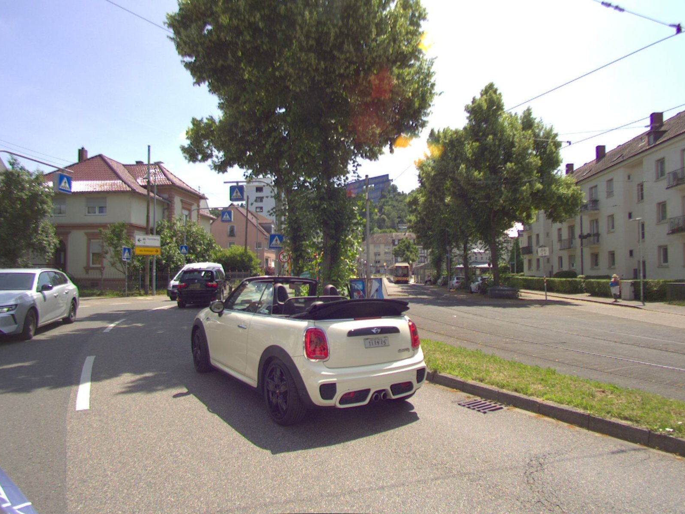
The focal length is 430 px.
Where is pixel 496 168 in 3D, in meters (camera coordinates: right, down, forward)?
(10.04, -5.58, 28.30)

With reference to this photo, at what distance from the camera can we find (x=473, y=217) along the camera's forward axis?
1173 inches

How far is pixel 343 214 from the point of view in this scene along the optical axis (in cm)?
1270

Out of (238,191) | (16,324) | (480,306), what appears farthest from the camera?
(238,191)

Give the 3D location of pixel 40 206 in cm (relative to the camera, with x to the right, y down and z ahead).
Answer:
(-1865, -302, 2561)

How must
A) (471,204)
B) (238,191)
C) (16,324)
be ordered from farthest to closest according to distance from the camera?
(471,204)
(238,191)
(16,324)

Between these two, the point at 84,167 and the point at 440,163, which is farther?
the point at 84,167

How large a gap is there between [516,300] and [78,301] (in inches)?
838

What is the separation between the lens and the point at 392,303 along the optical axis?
4.16 m

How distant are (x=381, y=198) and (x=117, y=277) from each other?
28336mm

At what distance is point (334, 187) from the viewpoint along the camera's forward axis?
12324 mm

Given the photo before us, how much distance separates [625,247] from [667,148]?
809 cm

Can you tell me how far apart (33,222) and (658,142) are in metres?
41.4

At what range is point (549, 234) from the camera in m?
50.4

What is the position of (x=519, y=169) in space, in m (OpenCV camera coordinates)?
(10.19, -4.93, 25.14)

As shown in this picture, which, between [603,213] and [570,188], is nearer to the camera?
[570,188]

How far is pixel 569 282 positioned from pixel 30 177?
39794mm

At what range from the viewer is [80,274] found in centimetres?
3111

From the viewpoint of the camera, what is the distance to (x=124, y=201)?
3098cm

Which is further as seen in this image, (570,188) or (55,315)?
(570,188)

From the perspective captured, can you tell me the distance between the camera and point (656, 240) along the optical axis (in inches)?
1196

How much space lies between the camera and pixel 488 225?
2920 cm

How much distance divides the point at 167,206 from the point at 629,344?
111ft
